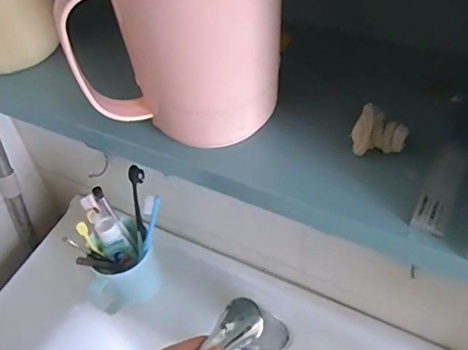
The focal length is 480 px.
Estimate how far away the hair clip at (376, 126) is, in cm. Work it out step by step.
Edge pixels: (350, 134), (408, 134)
Real span ≈ 2.9 cm
Span in the image = 408 − 350 = 58 px
Distance = focal length × real span / span in the image = 480 × 2.9 / 58 = 24.0 cm
